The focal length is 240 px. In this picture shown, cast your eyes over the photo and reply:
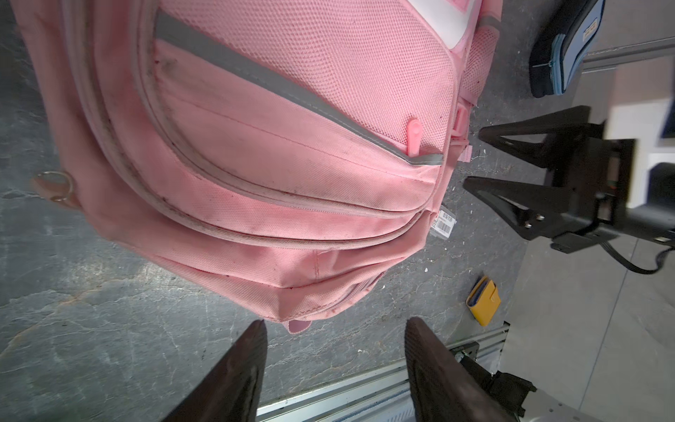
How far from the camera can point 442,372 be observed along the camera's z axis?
6.5cm

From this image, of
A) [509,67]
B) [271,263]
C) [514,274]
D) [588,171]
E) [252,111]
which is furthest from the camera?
[514,274]

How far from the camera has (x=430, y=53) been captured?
18.9 cm

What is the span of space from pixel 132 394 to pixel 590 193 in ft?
1.25

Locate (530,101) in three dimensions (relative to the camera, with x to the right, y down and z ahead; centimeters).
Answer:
(40.4, -19.3, 49.1)

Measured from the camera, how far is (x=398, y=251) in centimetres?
21.2

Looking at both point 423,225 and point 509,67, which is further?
point 509,67

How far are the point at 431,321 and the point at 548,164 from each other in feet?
1.04

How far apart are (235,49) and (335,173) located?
0.08 meters

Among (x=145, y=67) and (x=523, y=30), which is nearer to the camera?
(x=145, y=67)

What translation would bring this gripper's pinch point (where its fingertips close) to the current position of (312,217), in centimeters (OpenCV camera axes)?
(-1.5, -4.0, 6.4)

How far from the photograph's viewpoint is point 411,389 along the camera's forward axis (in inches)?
3.34

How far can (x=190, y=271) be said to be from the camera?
0.439ft

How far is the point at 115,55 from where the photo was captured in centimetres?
10.0

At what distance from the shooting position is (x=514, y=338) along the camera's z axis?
27.70 inches

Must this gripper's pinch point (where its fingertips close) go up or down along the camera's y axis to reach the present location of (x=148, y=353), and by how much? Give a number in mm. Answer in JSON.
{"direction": "down", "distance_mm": 65}

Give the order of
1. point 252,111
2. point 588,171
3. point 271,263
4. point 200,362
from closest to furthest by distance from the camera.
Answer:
point 252,111 < point 271,263 < point 588,171 < point 200,362

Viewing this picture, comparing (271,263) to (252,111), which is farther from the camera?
(271,263)

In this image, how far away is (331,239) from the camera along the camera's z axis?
0.17m

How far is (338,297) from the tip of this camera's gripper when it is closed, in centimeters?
8.3

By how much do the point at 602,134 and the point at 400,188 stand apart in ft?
0.55

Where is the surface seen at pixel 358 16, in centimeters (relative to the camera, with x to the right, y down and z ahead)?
(1.4, -10.8, 14.7)

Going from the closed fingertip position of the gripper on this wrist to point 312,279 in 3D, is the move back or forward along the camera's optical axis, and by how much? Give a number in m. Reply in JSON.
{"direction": "forward", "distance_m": 0.078}

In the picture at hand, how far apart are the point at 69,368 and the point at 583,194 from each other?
0.39m

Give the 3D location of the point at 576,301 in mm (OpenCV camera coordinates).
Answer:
(625, 247, 614)

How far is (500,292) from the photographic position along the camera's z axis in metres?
0.61

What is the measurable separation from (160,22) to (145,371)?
235mm
